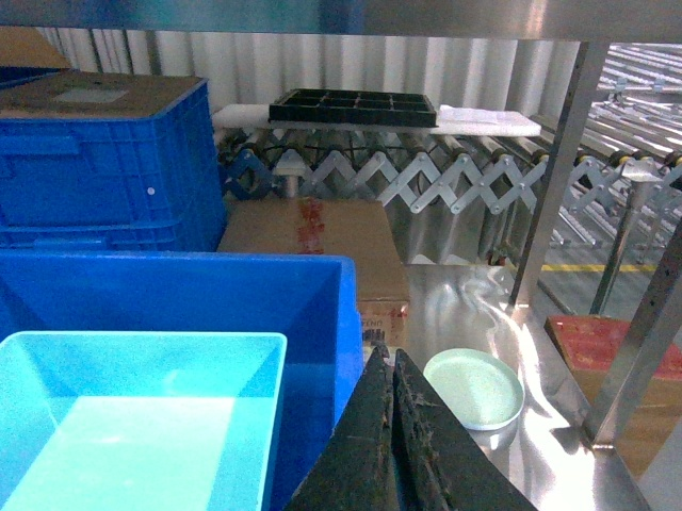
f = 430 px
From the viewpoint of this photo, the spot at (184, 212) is 700 millimetres away.
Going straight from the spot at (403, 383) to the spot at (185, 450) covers 479 millimetres.
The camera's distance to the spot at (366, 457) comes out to 67 millimetres.
